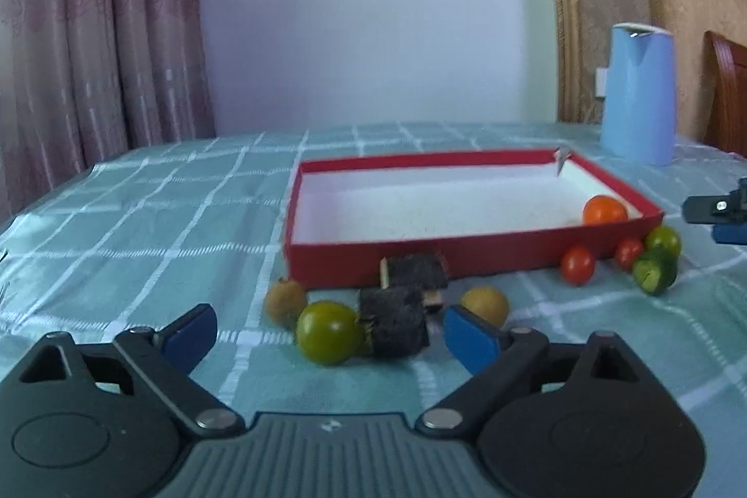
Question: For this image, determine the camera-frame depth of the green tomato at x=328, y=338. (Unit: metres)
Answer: 0.17 metres.

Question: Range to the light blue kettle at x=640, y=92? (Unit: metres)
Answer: 0.43 metres.

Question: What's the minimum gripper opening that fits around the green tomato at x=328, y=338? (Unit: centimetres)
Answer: 3 centimetres.

